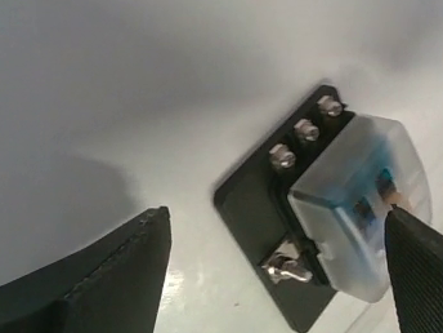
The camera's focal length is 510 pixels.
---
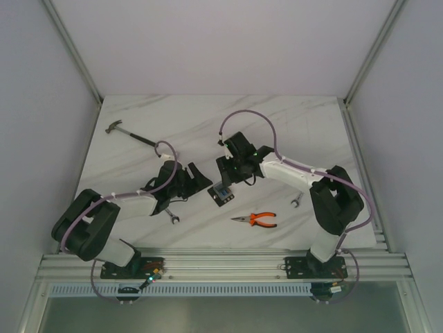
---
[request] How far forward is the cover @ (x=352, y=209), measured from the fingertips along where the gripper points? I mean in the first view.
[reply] 1.6 centimeters
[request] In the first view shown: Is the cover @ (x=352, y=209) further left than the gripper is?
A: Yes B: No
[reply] B
